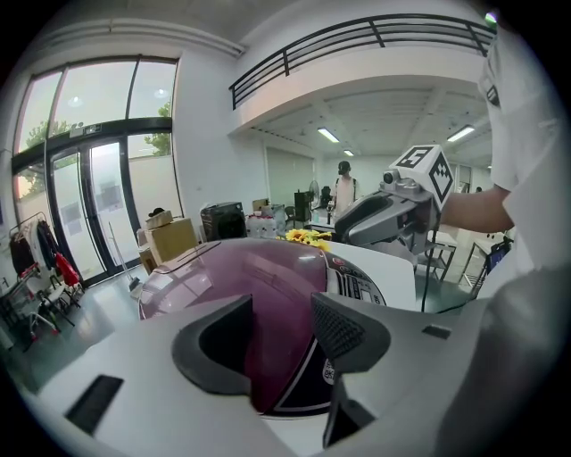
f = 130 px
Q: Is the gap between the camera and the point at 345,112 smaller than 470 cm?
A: Yes.
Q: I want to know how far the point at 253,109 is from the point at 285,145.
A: Approximately 233.9 cm.
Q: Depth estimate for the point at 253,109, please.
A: Approximately 197.1 cm.
